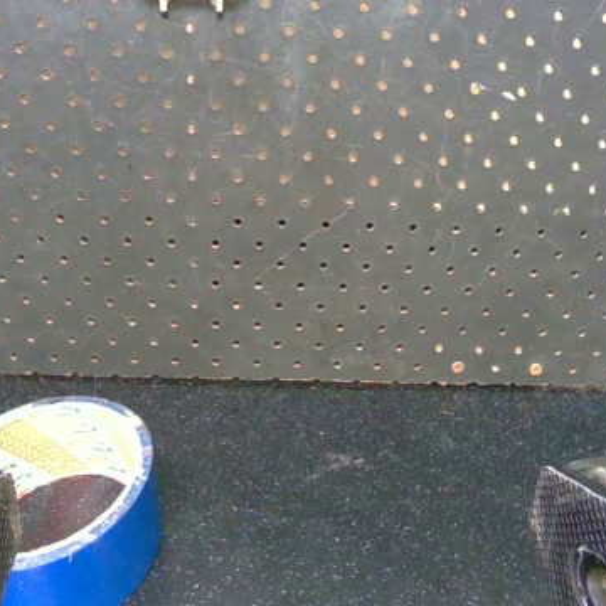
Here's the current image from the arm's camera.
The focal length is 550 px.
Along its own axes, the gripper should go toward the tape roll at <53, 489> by 4.6 inches left and 5.5 inches down.
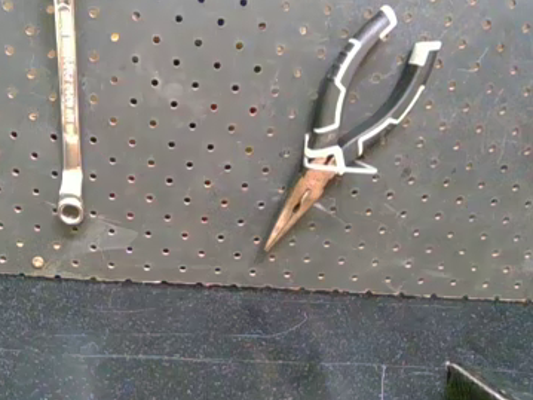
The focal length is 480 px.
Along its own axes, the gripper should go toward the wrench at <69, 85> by 3.7 inches left and 0.6 inches up.
